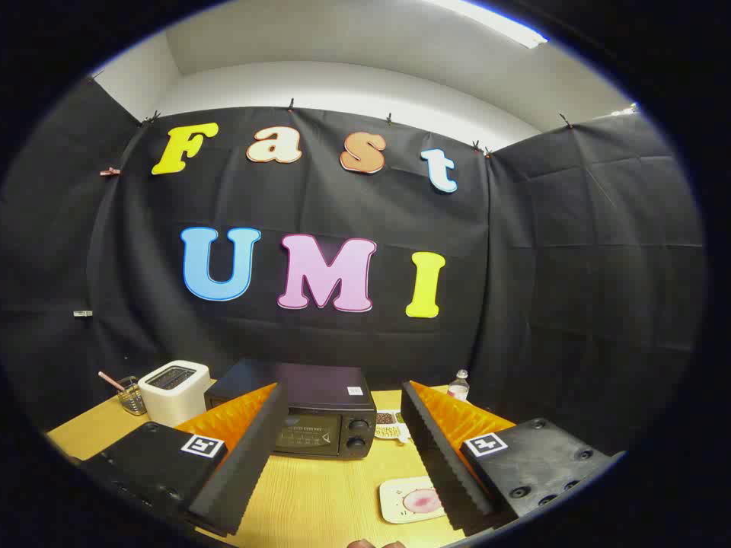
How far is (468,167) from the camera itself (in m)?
1.146

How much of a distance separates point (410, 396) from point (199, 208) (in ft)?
3.249

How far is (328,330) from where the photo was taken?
87.9 centimetres

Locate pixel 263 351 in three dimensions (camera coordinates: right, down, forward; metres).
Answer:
(-0.361, 0.317, 0.801)

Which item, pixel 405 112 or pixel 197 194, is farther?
pixel 405 112

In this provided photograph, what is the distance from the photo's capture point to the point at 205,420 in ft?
0.249

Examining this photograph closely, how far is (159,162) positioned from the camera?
71.4cm

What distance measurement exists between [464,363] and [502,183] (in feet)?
3.497

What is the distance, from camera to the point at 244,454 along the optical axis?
0.192ft

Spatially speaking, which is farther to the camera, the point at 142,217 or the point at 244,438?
the point at 142,217

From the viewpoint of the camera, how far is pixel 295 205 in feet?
2.896

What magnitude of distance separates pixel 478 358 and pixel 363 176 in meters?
1.094

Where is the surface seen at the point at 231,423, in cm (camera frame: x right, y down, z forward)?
(-5.8, 7.6, 8.0)

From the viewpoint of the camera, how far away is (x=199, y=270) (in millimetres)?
754

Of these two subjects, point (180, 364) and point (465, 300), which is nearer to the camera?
point (180, 364)

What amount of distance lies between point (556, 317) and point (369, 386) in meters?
0.848

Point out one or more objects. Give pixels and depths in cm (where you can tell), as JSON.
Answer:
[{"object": "wire cup", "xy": [132, 395]}, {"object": "toaster oven", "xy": [314, 414], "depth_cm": 35.1}, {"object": "white toaster", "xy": [174, 390], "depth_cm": 33.4}, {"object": "small plate", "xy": [391, 503]}, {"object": "desk", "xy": [306, 495]}, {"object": "food", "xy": [422, 500]}]

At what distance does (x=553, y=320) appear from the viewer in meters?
0.810
